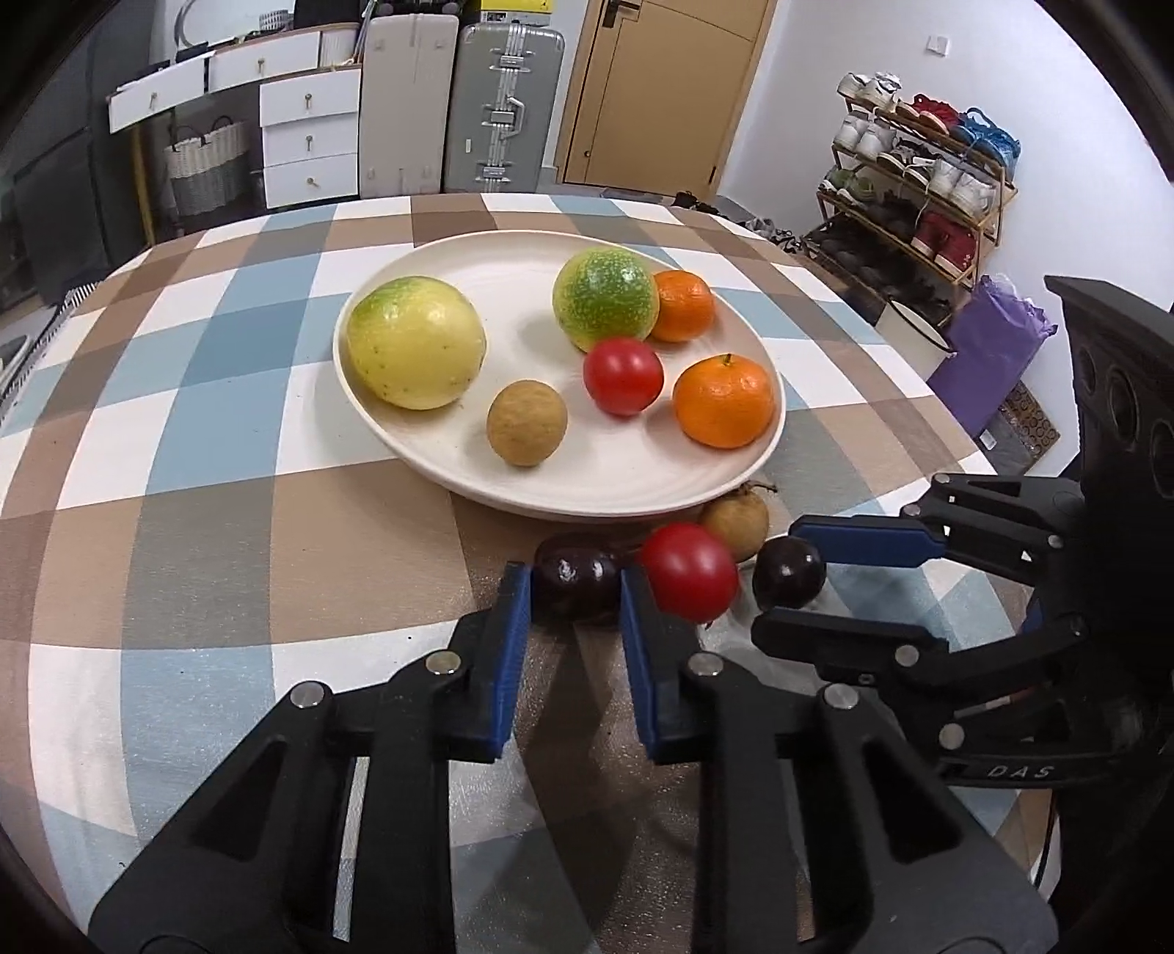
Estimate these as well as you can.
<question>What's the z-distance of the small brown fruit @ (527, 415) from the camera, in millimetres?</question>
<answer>142</answer>
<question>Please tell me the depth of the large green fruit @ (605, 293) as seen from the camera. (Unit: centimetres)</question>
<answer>17.7</answer>
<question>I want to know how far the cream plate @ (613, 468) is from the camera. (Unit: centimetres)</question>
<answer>16.7</answer>
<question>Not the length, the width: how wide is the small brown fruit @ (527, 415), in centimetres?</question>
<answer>2.6</answer>
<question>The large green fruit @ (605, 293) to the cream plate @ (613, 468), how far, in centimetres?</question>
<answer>7.3</answer>
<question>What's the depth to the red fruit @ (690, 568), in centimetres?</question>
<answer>12.0</answer>
